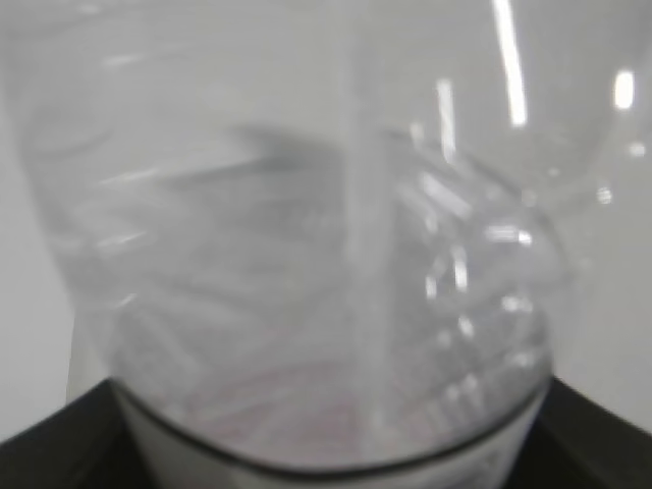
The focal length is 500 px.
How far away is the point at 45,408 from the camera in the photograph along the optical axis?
232mm

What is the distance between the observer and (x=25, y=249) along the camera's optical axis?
0.735 feet

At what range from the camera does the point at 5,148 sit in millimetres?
218

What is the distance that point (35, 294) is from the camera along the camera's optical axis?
22.8 cm

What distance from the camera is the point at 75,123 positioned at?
0.813 ft

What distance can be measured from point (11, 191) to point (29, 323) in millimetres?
59

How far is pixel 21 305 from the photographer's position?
0.727 feet

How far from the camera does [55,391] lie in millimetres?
238

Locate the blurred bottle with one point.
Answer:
[336,256]

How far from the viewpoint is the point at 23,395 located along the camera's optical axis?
221mm

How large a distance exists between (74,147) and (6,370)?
105 mm

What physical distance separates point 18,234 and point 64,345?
0.195ft

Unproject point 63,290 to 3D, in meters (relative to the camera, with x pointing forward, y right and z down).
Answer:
(0.245, -0.129, 0.031)

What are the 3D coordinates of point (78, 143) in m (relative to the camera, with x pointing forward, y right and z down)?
(0.247, -0.122, -0.041)
